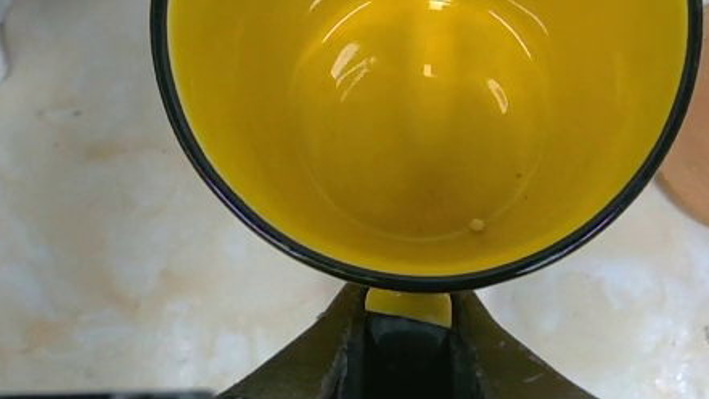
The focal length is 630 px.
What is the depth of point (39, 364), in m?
0.230
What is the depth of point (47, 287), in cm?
23.3
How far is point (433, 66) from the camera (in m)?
0.163
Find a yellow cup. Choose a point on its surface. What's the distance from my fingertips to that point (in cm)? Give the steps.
Where the fingertips would meet: at (411, 288), depth ≈ 14.9 cm
Yellow cup: at (428, 24), depth ≈ 16.1 cm
Forward = object depth - fingertip depth = 16.1 - 14.9 = 1.2 cm
Right of the fingertips ≈ 0.5 cm
Down from the fingertips ≈ -6.6 cm
Total distance = sqrt(forward^2 + right^2 + down^2) = sqrt(1.2^2 + 0.5^2 + (-6.6)^2) = 6.7 cm
